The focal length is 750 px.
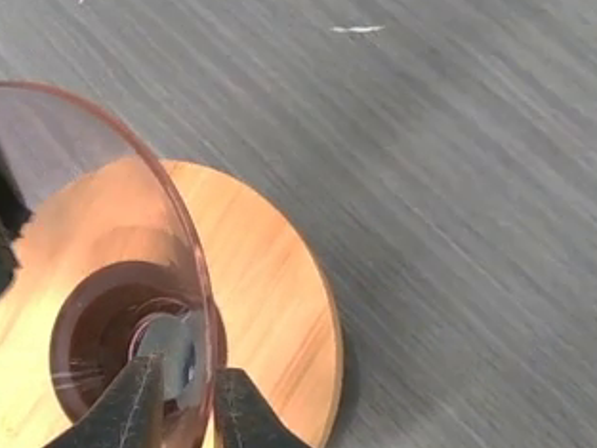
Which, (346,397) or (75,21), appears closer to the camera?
(346,397)

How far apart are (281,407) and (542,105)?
20.8 cm

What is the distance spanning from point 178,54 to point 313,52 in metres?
0.072

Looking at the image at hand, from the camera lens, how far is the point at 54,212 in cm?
23.0

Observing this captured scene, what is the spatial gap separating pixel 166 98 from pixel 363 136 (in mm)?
106

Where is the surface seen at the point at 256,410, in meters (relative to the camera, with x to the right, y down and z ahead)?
(-0.006, 0.028, 0.112)

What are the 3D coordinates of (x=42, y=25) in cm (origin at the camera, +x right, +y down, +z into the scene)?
(-14.6, -11.3, 42.1)

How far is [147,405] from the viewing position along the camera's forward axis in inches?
4.55

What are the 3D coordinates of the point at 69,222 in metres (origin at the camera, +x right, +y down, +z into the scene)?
(-0.072, -0.001, 0.229)

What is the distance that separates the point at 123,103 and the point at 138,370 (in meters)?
0.285

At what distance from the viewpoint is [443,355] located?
32.9 centimetres

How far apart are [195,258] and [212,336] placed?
0.072ft

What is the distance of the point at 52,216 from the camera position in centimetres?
23.0

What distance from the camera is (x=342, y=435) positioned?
0.331 m

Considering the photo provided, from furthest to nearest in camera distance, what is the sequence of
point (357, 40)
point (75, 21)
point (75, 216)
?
point (75, 21) → point (357, 40) → point (75, 216)

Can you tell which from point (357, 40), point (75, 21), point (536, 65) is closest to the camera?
point (536, 65)

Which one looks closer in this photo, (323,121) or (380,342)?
(380,342)

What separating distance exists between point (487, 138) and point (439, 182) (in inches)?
1.09

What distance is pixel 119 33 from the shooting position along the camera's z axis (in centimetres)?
40.7

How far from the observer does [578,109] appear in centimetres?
34.1

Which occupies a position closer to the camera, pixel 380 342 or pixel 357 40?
pixel 380 342

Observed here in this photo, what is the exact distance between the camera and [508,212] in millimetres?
337

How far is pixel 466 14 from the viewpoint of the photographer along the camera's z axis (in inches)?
14.26
